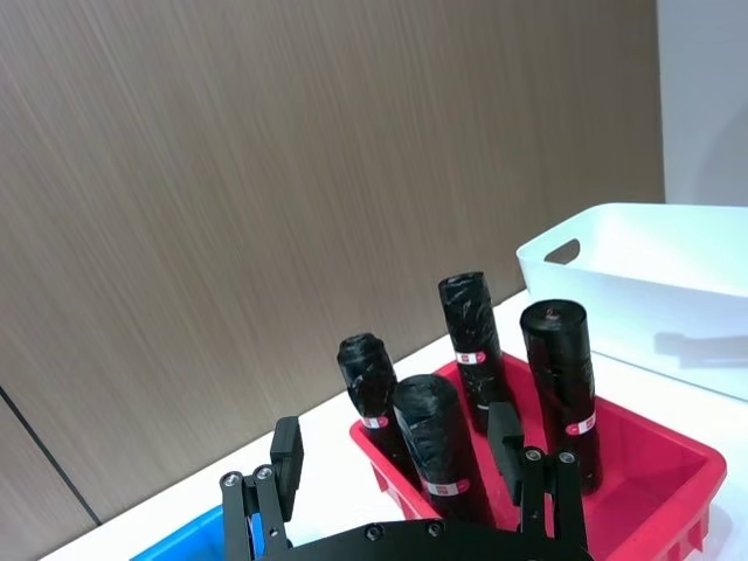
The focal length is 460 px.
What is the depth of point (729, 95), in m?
0.686
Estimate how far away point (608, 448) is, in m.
0.373
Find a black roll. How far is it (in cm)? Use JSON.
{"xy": [433, 421], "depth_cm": 28.3}
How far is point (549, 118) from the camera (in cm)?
67.7
